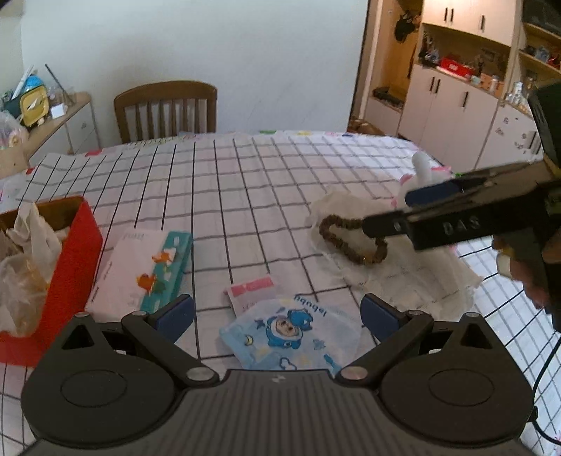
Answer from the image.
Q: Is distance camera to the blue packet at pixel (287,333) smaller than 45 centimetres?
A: yes
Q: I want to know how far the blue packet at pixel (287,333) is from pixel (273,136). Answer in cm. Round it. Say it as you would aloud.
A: forty-two centimetres
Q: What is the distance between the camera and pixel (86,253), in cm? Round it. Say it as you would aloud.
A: twenty-two centimetres
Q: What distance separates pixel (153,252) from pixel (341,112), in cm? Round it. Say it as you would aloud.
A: one hundred thirty-one centimetres
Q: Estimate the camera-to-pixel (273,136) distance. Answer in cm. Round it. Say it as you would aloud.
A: fifty-two centimetres
